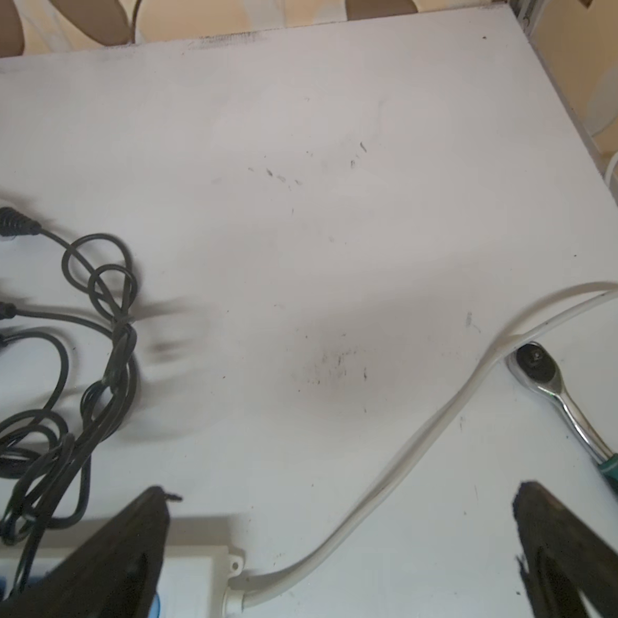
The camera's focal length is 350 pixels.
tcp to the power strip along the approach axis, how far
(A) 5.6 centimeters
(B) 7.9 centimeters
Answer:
(A) 5.6 centimeters
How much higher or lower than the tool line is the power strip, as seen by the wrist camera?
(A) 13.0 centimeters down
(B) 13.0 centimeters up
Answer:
(A) 13.0 centimeters down
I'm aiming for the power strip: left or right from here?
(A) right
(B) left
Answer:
(B) left
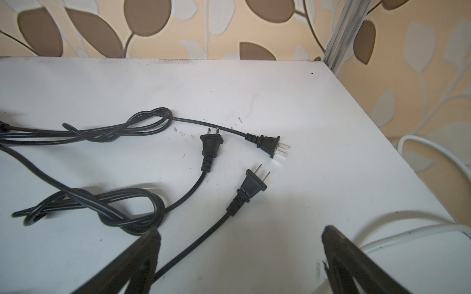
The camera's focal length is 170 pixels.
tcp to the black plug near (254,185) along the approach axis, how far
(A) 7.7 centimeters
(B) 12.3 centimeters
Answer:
(A) 7.7 centimeters
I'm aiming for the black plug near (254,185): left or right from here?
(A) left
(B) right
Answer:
(B) right
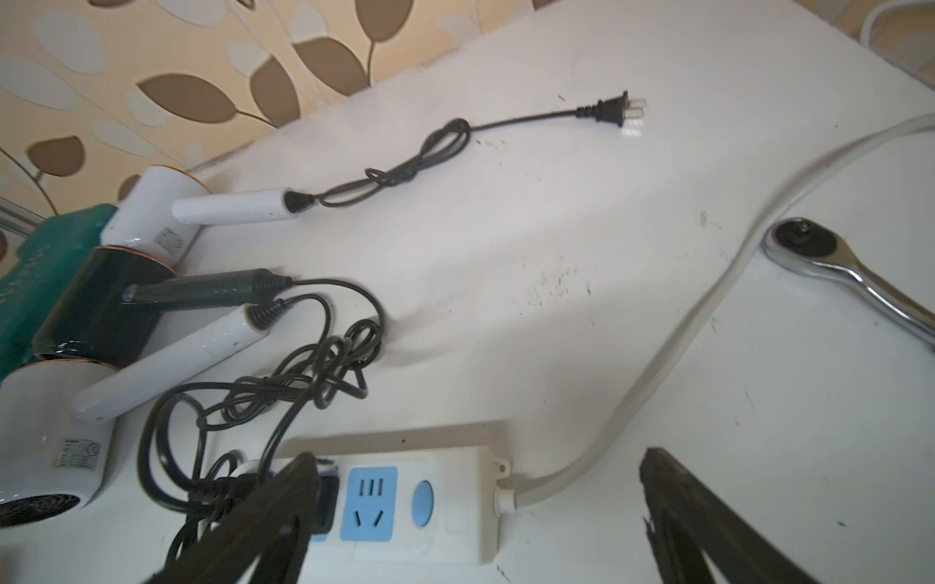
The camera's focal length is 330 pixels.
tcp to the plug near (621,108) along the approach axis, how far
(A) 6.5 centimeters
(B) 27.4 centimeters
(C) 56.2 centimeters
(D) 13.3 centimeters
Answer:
(B) 27.4 centimeters
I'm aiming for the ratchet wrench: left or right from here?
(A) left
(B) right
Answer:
(B) right
